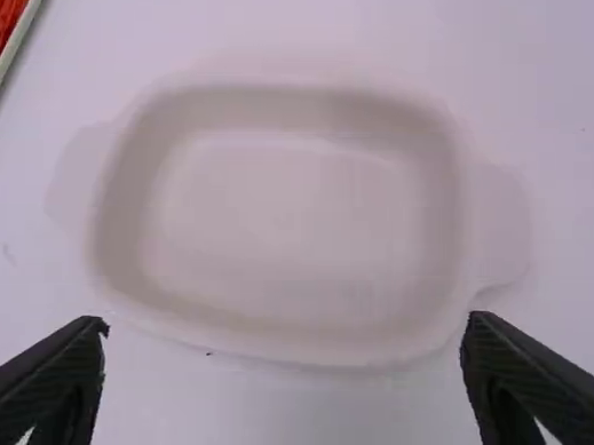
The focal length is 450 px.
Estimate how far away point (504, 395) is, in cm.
8.0
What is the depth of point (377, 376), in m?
0.22
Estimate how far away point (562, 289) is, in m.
0.23
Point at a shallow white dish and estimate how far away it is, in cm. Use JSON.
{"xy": [279, 224], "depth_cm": 25.6}
